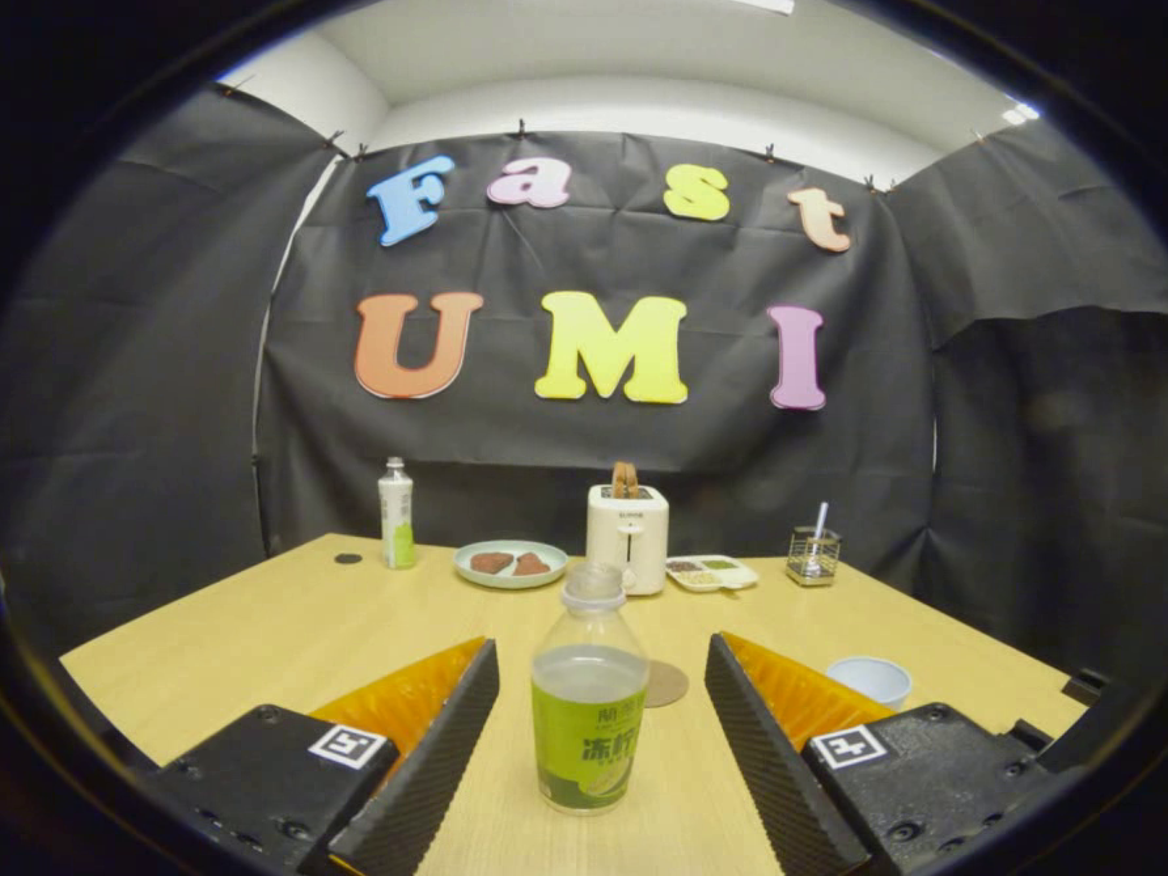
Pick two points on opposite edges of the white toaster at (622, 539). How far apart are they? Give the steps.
Physical size ≈ 11.9 cm
Edge pixels: (587, 538), (667, 541)
Size in pixels = √((667 - 587)² + (541 - 538)²) = 80 px
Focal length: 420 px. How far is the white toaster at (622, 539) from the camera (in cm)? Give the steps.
Distance from the camera = focal length × physical size / size in pixels = 420 × 11.9 / 80 = 62.5 cm
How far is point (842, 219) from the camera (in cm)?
90.9
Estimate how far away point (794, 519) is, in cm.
93.8
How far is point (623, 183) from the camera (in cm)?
85.4
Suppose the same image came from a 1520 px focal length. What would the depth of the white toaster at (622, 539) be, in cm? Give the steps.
Distance from the camera = focal length × physical size / size in pixels = 1520 × 11.9 / 80 = 226.1 cm
